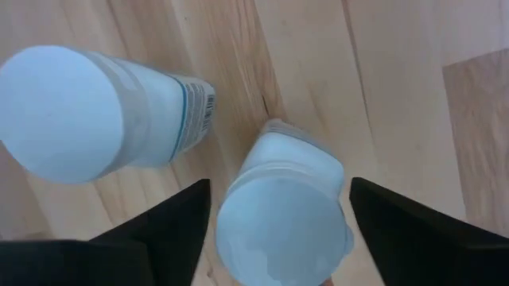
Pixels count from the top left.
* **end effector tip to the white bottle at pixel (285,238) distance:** 1.5 inches
